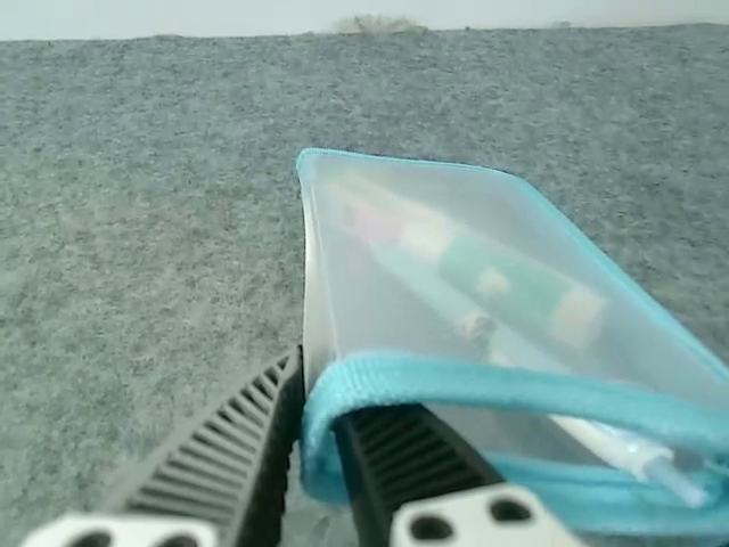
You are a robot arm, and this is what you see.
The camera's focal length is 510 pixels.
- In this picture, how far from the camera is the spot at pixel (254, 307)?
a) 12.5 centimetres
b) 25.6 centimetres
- b)
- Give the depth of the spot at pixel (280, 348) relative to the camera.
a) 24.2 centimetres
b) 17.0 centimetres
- a)
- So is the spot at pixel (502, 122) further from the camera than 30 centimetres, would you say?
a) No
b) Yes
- b)
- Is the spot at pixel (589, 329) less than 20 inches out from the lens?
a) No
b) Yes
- b)
